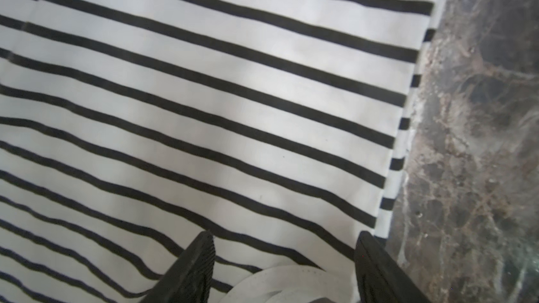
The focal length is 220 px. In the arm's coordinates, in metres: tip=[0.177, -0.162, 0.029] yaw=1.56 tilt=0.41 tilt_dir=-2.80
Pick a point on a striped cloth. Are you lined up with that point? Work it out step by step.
Striped cloth: at (200, 66)
Going straight down, the gripper lands at: (291, 214)
Error right in the picture ~ -0.050 m
Error up in the picture ~ 0.076 m
Picture right, in the arm's axes = (cos(yaw), sin(yaw)) = (cos(1.56), sin(1.56)) = (0.011, 1.000)
Picture up, in the arm's axes = (-sin(yaw), cos(yaw)) = (-1.000, 0.011)
Move = error right * picture right + error up * picture up = -0.050 * (0.011, 1.000) + 0.076 * (-1.000, 0.011) = (-0.077, -0.049) m
New position = tip + move = (0.177, -0.162) + (-0.077, -0.049) = (0.100, -0.211) m
Distance to move = sqrt((-0.077)**2 + (-0.049)**2) = 0.091 m
Lined up (within 0.02 m)? 0.091 >= 0.02, so no
